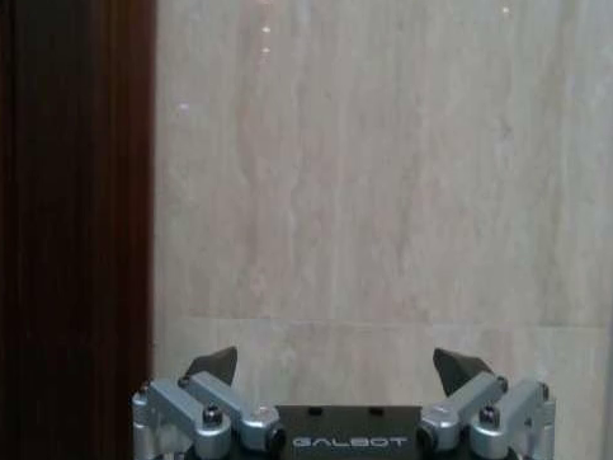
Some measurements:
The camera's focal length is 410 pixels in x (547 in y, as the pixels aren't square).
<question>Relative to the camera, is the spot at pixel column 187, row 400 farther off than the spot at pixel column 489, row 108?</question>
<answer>No.</answer>
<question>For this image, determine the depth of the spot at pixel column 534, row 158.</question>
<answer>Roughly 42.8cm from the viewpoint.</answer>
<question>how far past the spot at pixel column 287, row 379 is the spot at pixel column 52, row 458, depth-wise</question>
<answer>Depth difference is 9.7cm.</answer>
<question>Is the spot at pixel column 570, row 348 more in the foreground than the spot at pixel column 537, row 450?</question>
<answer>No.</answer>
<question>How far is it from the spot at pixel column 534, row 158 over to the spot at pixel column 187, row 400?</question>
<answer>I'd say 41.9cm.</answer>
